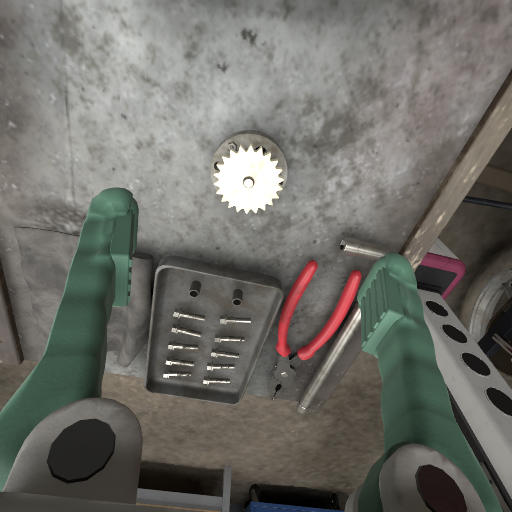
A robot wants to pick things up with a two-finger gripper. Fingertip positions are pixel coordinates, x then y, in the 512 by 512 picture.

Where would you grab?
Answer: [[183, 273], [203, 296]]

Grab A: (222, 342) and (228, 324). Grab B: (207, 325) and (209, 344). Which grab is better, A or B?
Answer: A

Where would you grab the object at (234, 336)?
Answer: [[228, 343], [234, 325]]

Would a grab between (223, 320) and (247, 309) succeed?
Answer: No

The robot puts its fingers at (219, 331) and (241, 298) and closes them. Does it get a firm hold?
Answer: No

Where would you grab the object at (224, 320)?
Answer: [[233, 325], [237, 304]]

